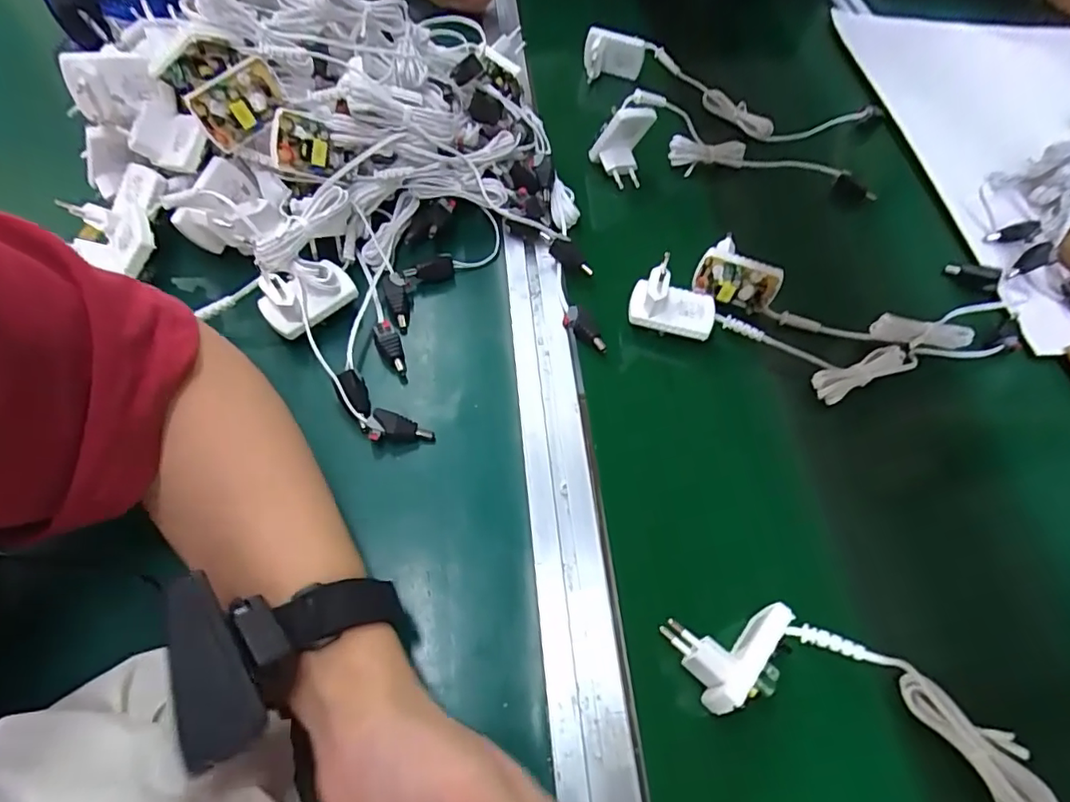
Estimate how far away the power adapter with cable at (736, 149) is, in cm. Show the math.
Endpoints: (613, 113), (875, 200)
Actual size ≈ 24.0 cm
Size in the image = √((875 − 613)² + (200 − 113)²) = 276 px
Focal length ≈ 570 px
Depth = focal length × actual size / size in the image = 570 × 24.0 / 276 = 49.6 cm
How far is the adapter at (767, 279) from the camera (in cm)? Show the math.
Endpoints: (697, 266), (972, 334)
Actual size ≈ 21.3 cm
Size in the image = √((972 − 697)² + (334 − 266)²) = 283 px
Depth = focal length × actual size / size in the image = 570 × 21.3 / 283 = 42.9 cm
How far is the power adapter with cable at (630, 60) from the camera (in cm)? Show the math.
Endpoints: (584, 39), (868, 120)
Actual size ≈ 29.0 cm
Size in the image = √((868 − 584)² + (120 − 39)²) = 295 px
Depth = focal length × actual size / size in the image = 570 × 29.0 / 295 = 56.0 cm
